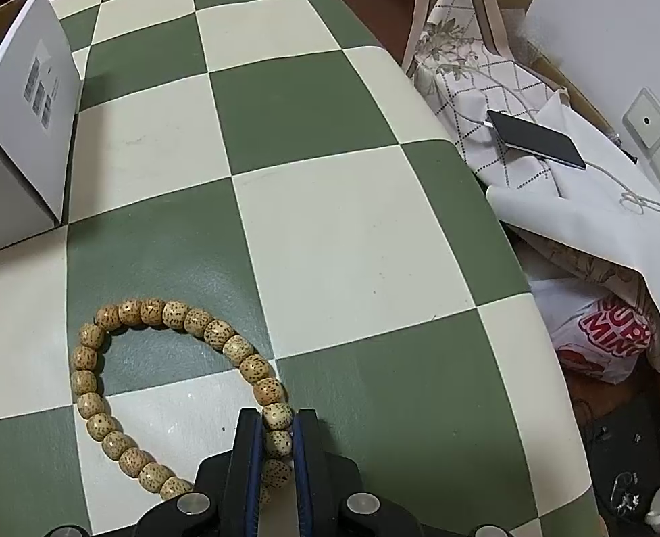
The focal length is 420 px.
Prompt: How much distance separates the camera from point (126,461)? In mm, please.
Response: 109

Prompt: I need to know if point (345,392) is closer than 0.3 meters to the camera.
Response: yes

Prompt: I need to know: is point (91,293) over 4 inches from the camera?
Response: yes

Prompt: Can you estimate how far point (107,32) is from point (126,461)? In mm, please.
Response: 275

